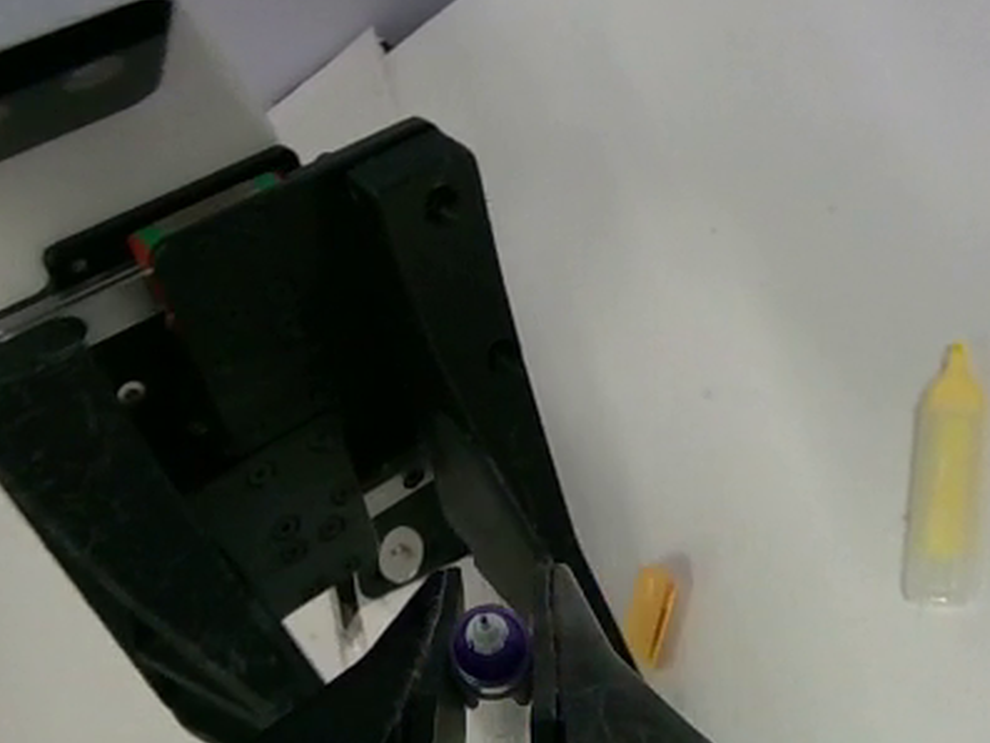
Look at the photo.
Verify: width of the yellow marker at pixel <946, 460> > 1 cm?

yes

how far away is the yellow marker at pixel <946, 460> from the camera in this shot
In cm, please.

37

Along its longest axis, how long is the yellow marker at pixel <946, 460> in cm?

10

